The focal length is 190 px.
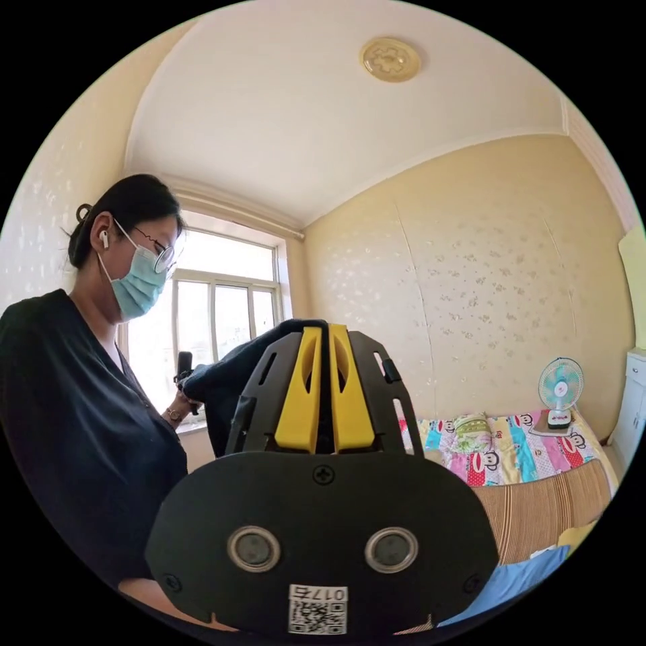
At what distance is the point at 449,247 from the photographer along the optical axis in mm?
1552

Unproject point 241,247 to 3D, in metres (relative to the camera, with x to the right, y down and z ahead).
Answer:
(-1.214, -1.251, 2.522)

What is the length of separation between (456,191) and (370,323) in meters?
1.866

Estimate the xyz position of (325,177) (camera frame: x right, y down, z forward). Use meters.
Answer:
(0.051, -2.027, 2.006)

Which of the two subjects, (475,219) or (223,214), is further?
(223,214)

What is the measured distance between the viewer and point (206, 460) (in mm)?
1408

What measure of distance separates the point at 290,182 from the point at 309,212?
71.6cm

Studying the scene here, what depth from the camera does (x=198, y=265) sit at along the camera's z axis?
1.974 m

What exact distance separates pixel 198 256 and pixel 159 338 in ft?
3.751

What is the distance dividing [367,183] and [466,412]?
10.082ft

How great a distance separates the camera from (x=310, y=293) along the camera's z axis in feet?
9.281

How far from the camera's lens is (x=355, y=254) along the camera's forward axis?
2304 mm

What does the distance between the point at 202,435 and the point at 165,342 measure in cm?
101.0

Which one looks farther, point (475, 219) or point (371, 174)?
point (371, 174)

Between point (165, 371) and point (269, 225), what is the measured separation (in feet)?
7.883

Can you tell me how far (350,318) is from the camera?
237.0 cm

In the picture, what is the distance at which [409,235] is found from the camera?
1.822 m

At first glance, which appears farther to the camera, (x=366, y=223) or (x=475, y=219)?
(x=366, y=223)

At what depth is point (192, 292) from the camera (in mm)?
1864

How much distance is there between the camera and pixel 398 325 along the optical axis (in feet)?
6.439

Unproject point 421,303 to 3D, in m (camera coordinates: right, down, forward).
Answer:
(1.052, -0.284, 1.793)
